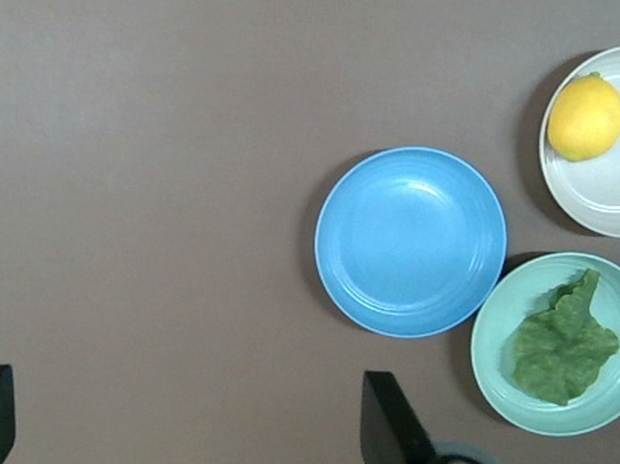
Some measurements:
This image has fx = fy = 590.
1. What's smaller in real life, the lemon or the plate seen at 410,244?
lemon
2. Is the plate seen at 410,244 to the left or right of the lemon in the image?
left
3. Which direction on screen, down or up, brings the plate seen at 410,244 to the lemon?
up
